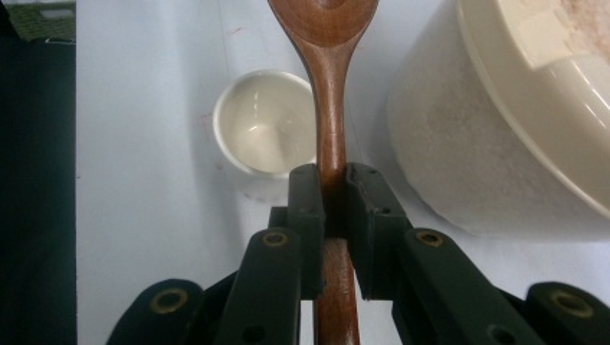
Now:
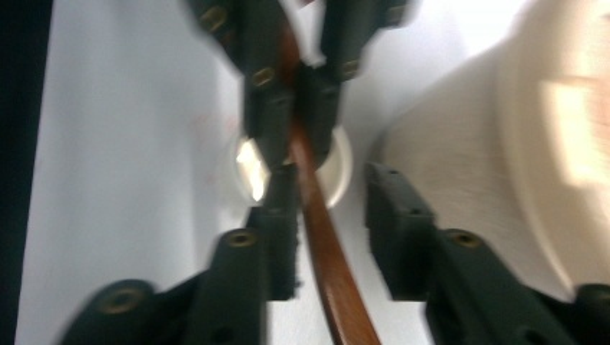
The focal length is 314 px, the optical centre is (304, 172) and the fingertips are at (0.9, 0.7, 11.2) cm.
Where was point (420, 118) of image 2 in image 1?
[410, 63]
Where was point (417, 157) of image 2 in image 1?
[411, 102]
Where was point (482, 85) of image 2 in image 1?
[449, 22]
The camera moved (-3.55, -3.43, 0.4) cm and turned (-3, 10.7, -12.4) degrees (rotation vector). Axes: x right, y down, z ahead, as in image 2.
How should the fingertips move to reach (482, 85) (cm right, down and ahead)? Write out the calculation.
Match in image 1: (449, 22)
Lens distortion: small
Without the rotation = (449, 22) rotated by (3, -10.7, 12.4) degrees = (414, 41)
Parallax in x = 414 - 482 = -68 px
Pixels from centre = 414 - 304 = 110 px
Depth = (focal length * move right - pixels from centre * move ahead) / parallax = (314 * (-3.55) - 110 * 0.4) / (-68) = (-1114.7 - 44) / (-68) = -1158.7 / (-68) = 17.0 cm
Right of the camera = (x - centre x) * depth / focal length = (482 - 304) * 17.0 / 314 = 9.6 cm
Down from the camera = (y - centre y) * depth / focal length = (85 - 172) * 17.0 / 314 = -4.7 cm
Offset = (right, down, depth) - fingertips = (9.6, -4.7, 17.0) - (0.9, 0.7, 11.2) = (8.7, -5.4, 5.8) cm
Between the fingers? no
